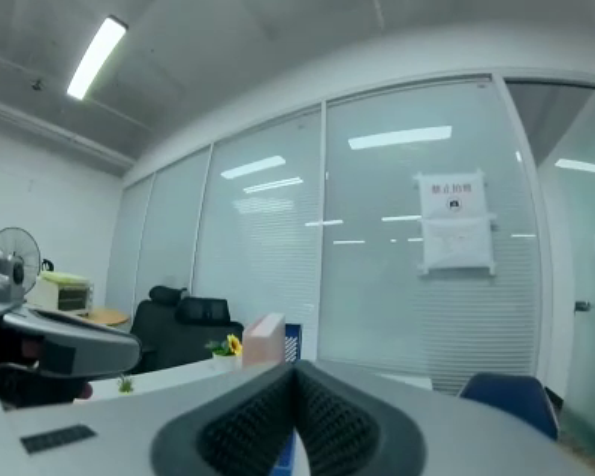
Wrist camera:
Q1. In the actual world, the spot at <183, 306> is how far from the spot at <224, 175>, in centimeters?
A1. 108.8cm.

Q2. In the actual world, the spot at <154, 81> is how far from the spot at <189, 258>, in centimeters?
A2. 272.1cm.

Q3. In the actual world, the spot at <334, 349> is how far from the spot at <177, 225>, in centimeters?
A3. 176.4cm.

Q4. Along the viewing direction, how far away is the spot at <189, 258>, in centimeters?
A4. 179.3cm.

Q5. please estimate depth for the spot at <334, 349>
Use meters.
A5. 1.090m.

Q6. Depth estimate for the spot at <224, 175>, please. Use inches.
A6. 71.5in.

